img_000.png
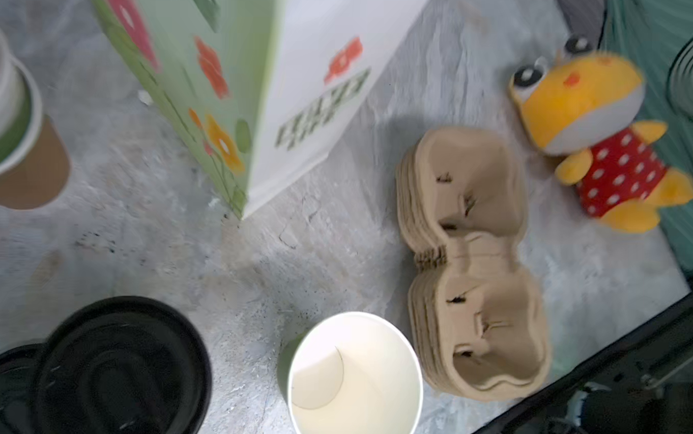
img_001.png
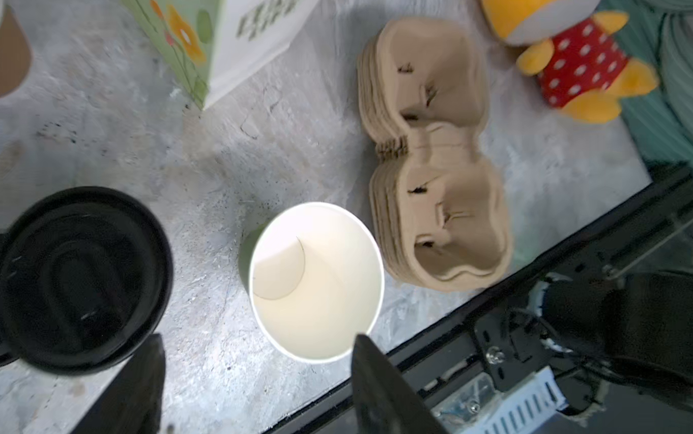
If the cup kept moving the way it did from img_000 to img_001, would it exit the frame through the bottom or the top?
The top.

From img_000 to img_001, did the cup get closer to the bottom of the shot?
No.

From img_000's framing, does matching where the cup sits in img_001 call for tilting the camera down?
Yes.

